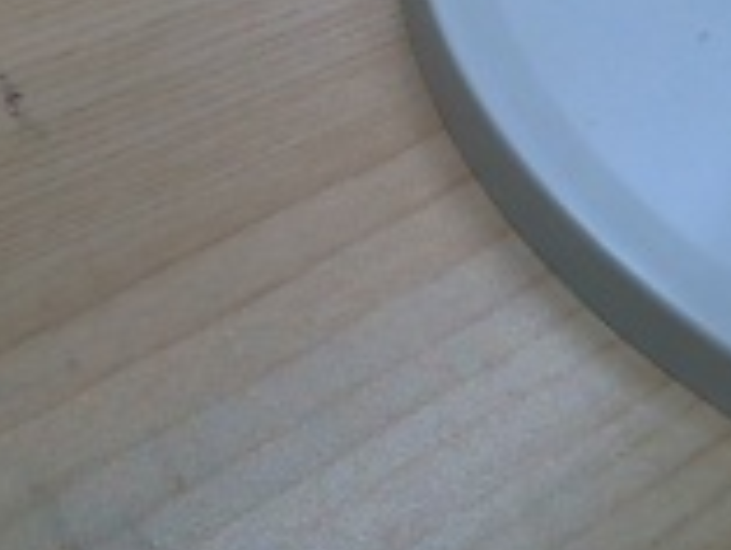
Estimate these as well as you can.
- camera-to-point (654, 529) distance: 5.5 in
- camera-to-point (263, 286) distance: 5.9 in
- point (309, 123) distance from viewpoint: 6.6 in
- true distance point (309, 123) to point (467, 417): 2.2 in
- depth to point (668, 370): 5.9 in
- camera range to point (467, 417): 5.7 in
- distance from point (565, 407) to point (263, 286): 1.8 in
- camera-to-point (714, 356) distance: 5.7 in
